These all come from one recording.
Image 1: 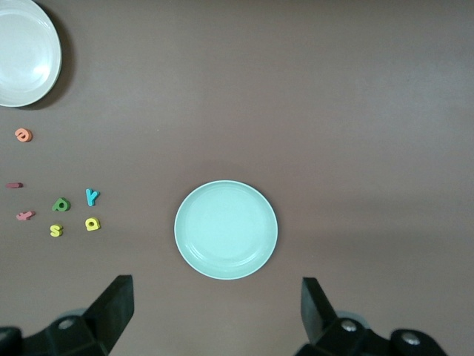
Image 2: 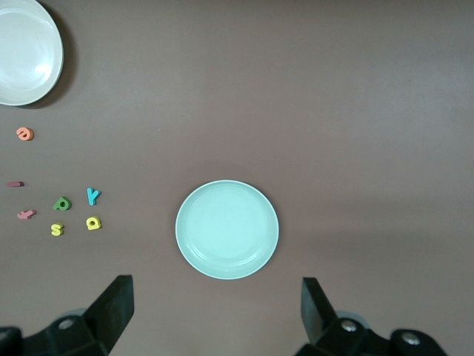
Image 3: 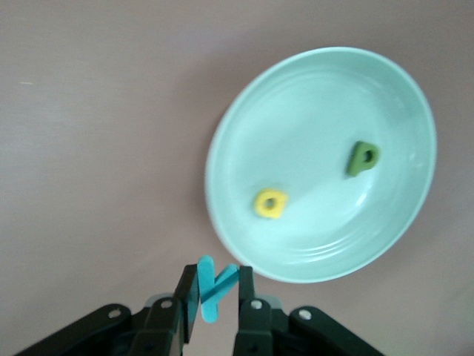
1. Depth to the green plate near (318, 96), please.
approximately 23 cm
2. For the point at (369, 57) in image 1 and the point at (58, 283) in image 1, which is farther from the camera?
the point at (58, 283) in image 1
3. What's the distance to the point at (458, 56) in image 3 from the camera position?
approximately 25 cm
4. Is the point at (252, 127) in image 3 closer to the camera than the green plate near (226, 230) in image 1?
yes
